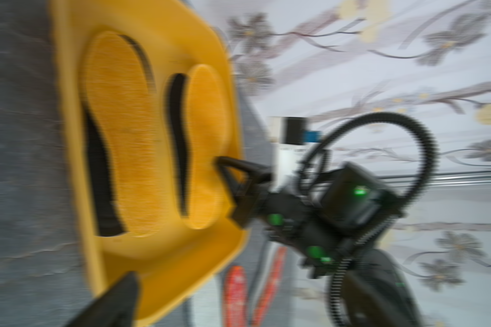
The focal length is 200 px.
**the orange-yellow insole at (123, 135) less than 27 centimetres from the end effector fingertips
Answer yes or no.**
Yes.

